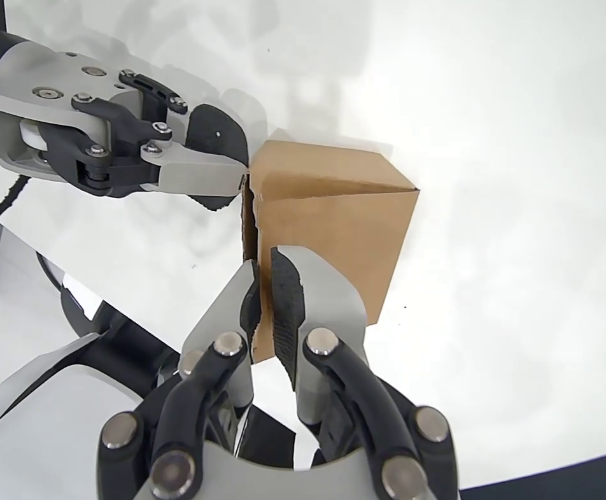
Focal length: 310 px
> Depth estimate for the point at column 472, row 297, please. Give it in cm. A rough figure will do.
Around 26 cm.
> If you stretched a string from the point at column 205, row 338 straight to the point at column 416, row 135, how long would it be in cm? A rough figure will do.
Around 19 cm.
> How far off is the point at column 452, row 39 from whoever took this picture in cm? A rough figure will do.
Around 17 cm.
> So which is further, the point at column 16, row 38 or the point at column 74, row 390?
The point at column 74, row 390.
